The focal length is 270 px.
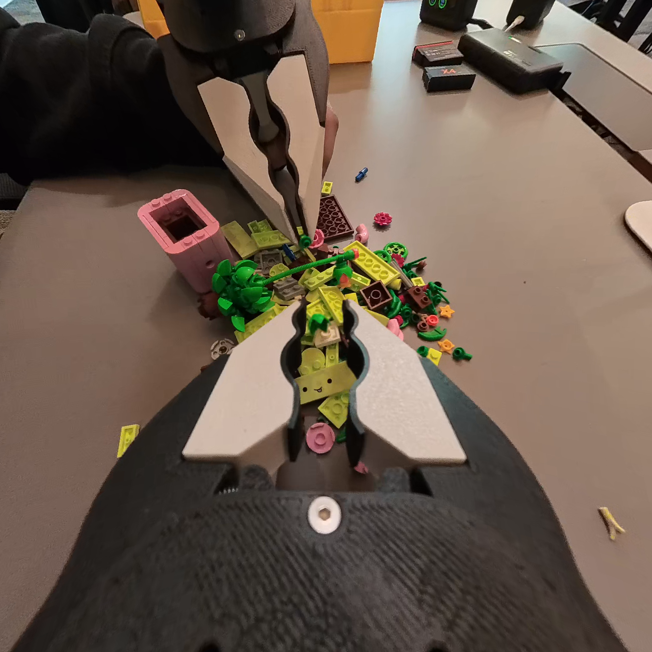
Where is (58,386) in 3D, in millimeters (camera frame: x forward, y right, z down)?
(171, -168, 38)

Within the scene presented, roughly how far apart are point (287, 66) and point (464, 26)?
0.496 metres

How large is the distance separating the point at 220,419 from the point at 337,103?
39.5cm

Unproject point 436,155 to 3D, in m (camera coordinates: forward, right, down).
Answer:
(0.280, 0.113, -0.174)

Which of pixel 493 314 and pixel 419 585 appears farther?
pixel 493 314

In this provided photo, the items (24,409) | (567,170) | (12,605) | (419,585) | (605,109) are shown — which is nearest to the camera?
(419,585)

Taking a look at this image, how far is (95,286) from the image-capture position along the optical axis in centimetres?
20.7

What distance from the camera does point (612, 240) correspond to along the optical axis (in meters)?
0.222

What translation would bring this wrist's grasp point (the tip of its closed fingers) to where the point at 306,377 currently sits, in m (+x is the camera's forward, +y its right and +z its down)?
(0.009, -0.011, 0.045)

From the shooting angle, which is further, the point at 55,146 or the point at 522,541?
the point at 55,146

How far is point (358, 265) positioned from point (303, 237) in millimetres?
52

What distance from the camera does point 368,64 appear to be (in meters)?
0.380

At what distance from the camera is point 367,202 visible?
0.812 feet

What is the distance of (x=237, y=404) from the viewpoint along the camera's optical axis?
0.249 ft

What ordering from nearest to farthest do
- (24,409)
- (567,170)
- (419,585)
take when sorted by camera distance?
(419,585) → (24,409) → (567,170)

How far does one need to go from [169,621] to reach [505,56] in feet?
1.735

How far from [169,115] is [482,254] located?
293 mm

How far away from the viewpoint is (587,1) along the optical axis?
1.967m

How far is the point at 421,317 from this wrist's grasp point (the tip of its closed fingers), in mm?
74

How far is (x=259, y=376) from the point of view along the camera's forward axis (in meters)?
0.085

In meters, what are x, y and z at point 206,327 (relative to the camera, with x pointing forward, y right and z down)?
(0.190, -0.083, 0.001)

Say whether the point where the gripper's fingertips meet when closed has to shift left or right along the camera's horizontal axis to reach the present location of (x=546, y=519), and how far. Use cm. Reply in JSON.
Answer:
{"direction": "right", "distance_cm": 4.3}

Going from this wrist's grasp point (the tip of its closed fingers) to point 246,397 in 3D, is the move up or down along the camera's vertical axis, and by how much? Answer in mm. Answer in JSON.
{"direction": "down", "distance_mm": 35}

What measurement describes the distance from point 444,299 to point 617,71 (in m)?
0.460

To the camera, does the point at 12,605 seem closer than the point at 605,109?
Yes

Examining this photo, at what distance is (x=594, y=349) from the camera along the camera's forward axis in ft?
0.584

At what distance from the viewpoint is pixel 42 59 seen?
216mm
